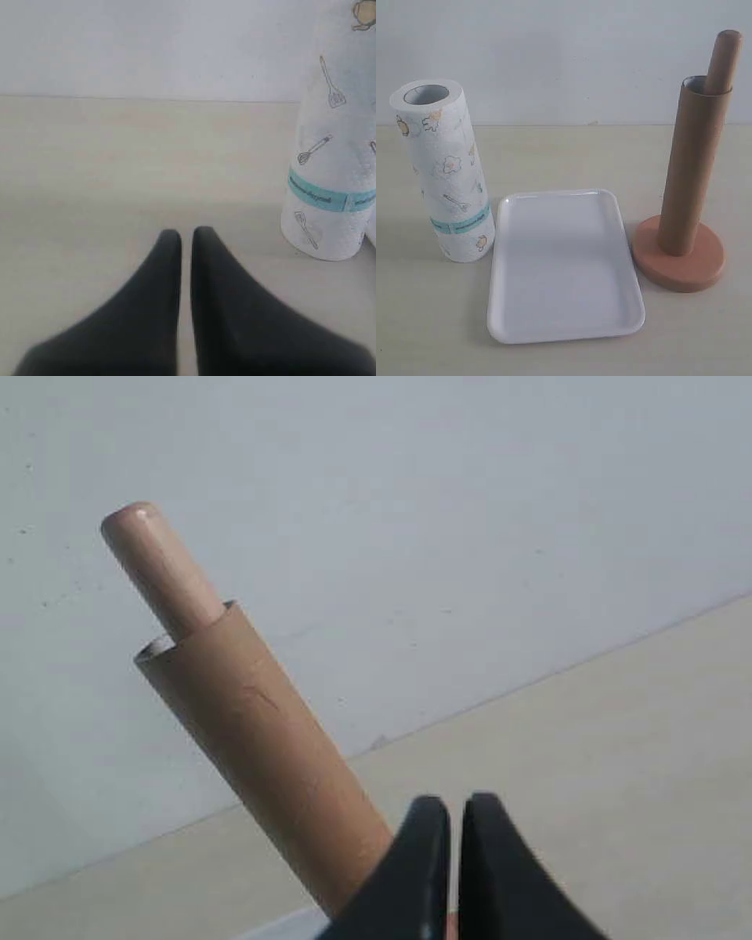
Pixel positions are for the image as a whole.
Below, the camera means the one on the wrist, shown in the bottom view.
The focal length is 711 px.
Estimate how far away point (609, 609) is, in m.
0.682
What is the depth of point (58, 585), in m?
0.694
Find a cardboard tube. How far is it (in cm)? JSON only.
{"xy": [268, 751], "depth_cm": 31.1}
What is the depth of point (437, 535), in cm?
65.7
